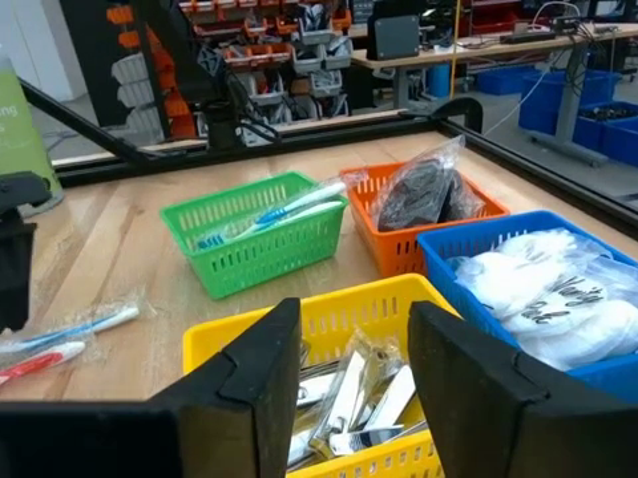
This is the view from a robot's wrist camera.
Could you tell me how far apart point column 633, row 122 and point column 387, row 311 really are? [cm]
363.1
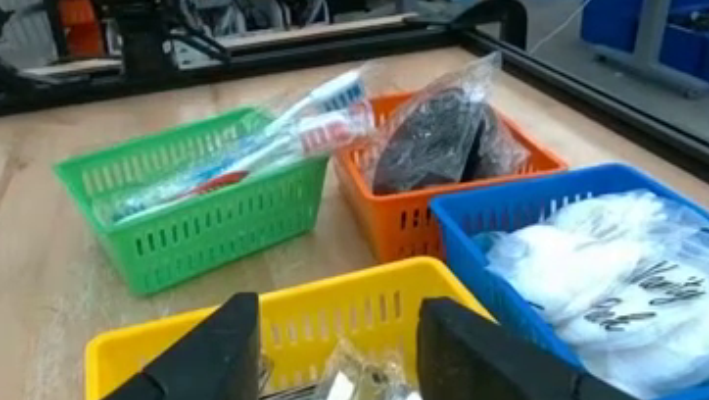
Could you tell me how far apart point column 245, row 199 and the green basket seen at column 202, row 206 really are? [cm]
2.6
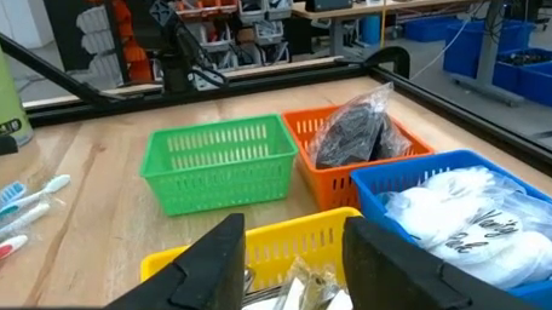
Could you tell me how far apart point column 300, row 204 and point column 72, row 142 really are? [cm]
40.1
